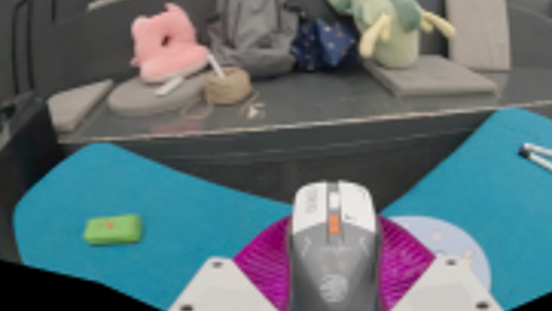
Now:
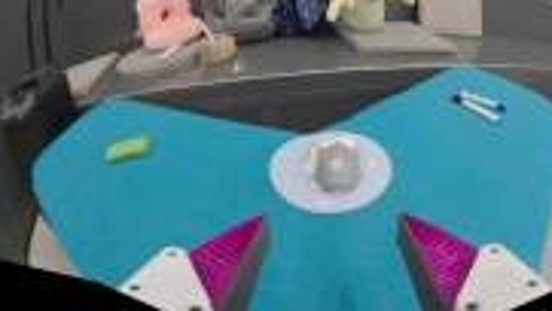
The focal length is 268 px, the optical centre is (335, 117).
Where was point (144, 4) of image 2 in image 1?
[142, 27]
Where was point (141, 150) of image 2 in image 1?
[129, 237]
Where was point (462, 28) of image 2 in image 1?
[491, 62]
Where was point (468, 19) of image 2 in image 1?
[497, 51]
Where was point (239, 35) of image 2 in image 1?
[253, 69]
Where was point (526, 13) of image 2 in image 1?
[547, 41]
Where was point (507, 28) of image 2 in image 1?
[531, 59]
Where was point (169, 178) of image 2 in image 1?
[175, 290]
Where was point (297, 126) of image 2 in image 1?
hidden
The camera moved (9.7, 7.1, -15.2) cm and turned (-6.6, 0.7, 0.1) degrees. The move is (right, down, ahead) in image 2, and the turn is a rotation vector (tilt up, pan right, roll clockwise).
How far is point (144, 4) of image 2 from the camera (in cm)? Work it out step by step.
In image 1: (142, 27)
Lens distortion: too large to triangulate
Depth by eye: about 86.5 cm
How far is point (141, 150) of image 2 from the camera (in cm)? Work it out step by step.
In image 1: (129, 237)
Lens distortion: too large to triangulate
Depth by eye: about 42.0 cm
